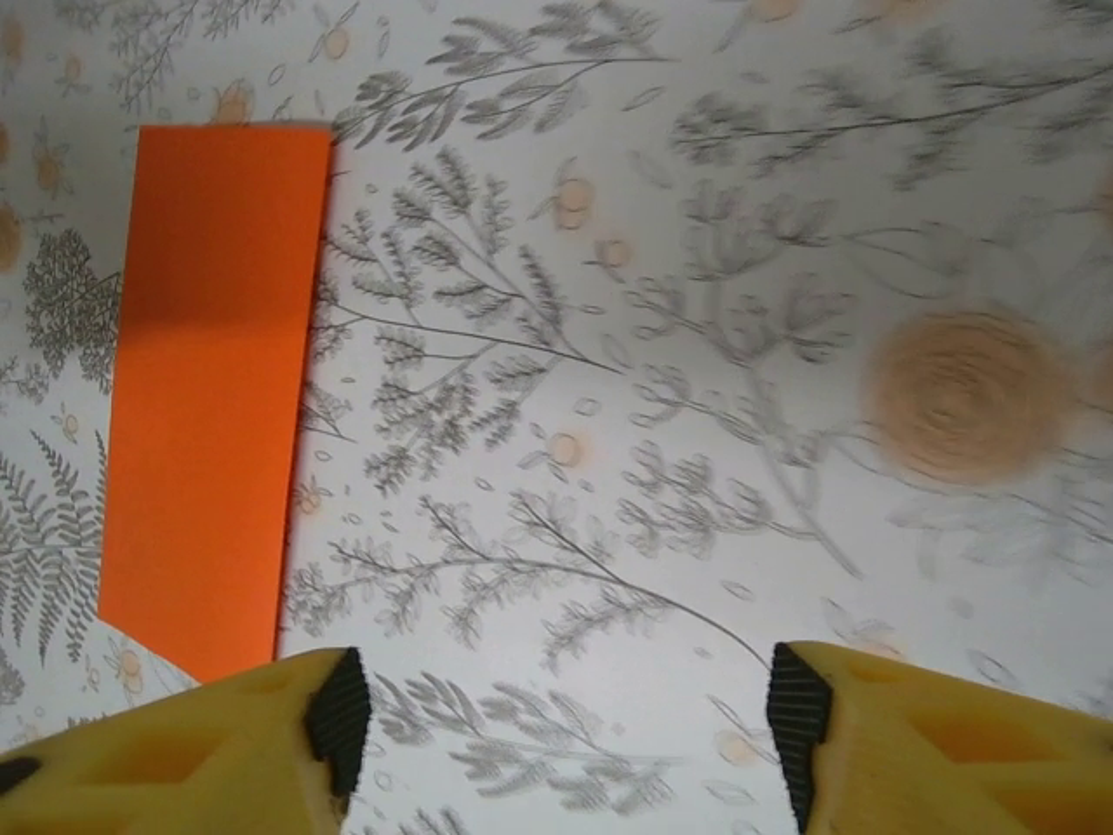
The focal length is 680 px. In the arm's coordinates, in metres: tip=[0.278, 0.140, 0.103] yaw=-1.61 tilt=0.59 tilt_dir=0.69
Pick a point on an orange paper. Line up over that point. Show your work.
Orange paper: pixel (226, 199)
Spot straight below the gripper: (709, 550)
Gap right in the image ≈ -0.164 m
Gap up in the image ≈ 0.113 m
Image right, in the arm's axes = (cos(yaw), sin(yaw)) = (cos(-1.61), sin(-1.61)) = (-0.039, -0.999)
Image up, in the arm's axes = (-sin(yaw), cos(yaw)) = (0.999, -0.039)
Move = gap right · image right + gap up · image up = -0.164 · (-0.039, -0.999) + 0.113 · (0.999, -0.039) = (0.119, 0.159) m
Target = tip + move = (0.278, 0.140) + (0.119, 0.159) = (0.397, 0.299) m
Length of the move = √(0.119² + 0.159²) = 0.199 m
Lined up to begin with (within 0.02 m)? 0.199 ≥ 0.02, so no
